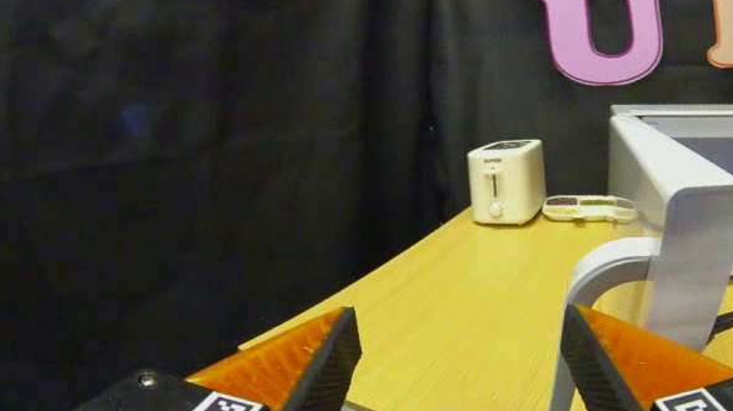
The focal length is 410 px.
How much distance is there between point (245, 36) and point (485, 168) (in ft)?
1.692

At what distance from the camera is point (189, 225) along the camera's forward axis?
1.880 feet

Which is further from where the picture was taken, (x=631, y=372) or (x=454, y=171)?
(x=454, y=171)

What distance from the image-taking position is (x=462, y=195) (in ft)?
3.398

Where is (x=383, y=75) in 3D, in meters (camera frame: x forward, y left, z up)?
(0.848, -0.031, 0.327)

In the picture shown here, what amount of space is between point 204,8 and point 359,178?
47.1 centimetres

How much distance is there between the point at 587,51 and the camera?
2.300 feet

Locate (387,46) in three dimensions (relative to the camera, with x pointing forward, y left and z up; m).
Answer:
(0.842, -0.036, 0.407)

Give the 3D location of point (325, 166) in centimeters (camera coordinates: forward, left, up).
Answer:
(74.8, 7.8, 8.0)

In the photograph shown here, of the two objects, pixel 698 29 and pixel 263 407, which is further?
pixel 698 29

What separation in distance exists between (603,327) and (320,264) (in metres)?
0.666

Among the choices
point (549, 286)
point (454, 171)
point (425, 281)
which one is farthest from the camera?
point (454, 171)

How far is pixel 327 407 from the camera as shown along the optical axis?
0.358 feet

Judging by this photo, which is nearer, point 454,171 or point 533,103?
point 533,103

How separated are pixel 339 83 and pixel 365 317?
50.9 cm

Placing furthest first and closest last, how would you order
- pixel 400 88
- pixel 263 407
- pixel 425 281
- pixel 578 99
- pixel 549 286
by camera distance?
pixel 400 88
pixel 578 99
pixel 425 281
pixel 549 286
pixel 263 407

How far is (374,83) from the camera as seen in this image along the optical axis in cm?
83.0

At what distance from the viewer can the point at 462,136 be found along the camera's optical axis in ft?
3.194

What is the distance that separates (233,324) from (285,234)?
0.206 metres

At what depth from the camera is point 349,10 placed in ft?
2.410

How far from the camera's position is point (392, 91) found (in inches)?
34.38

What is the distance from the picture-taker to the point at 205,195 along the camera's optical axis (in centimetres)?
58.8

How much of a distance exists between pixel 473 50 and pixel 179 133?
717 mm
